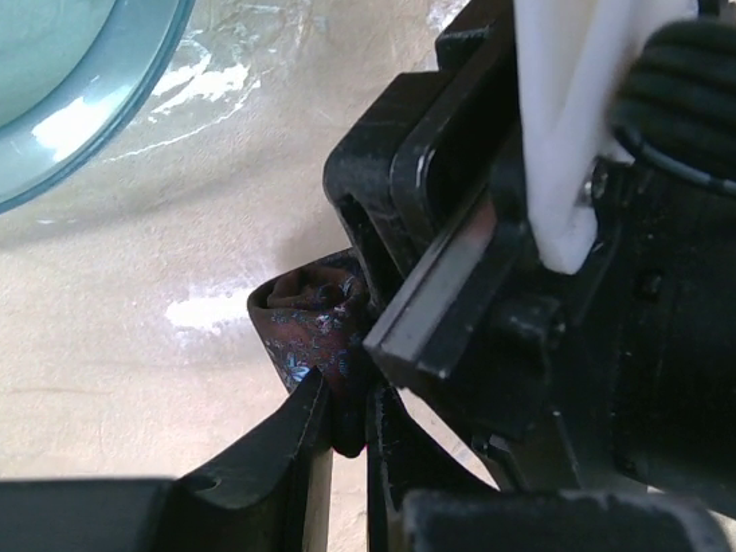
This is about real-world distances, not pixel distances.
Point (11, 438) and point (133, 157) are 13.1 centimetres apart.
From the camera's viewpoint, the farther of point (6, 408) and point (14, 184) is point (6, 408).
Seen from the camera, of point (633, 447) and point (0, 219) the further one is point (0, 219).
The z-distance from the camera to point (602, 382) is 6.3 centimetres.
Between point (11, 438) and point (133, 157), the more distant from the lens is point (11, 438).
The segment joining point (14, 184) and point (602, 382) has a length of 11.4 centimetres.
